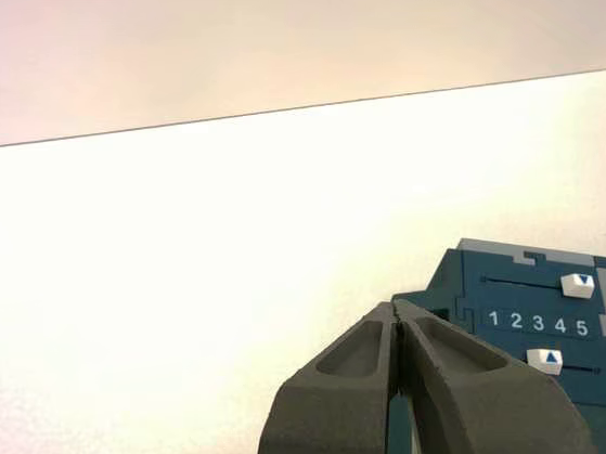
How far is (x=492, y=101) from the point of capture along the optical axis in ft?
1.743

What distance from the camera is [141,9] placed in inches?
15.26

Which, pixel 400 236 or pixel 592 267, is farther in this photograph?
pixel 400 236

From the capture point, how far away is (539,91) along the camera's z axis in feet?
1.785

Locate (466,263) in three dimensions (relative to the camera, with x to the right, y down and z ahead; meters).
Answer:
(0.112, 0.025, 0.311)

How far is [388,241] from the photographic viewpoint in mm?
423

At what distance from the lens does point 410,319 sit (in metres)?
0.117

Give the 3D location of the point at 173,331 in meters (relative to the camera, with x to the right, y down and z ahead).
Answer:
(-0.098, 0.081, 0.375)

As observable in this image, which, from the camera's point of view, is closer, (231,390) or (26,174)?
(231,390)

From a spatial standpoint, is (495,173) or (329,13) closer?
(329,13)

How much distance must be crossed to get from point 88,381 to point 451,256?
0.898ft

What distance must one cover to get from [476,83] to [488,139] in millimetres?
85

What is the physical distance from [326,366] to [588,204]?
1.526 feet

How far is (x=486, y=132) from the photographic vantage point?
0.503 metres

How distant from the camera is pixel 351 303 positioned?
38.9cm

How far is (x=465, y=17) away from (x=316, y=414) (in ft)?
1.584

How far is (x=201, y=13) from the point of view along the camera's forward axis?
0.400 m

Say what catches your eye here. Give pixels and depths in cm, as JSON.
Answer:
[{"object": "top slider", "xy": [577, 286], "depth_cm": 28.8}]
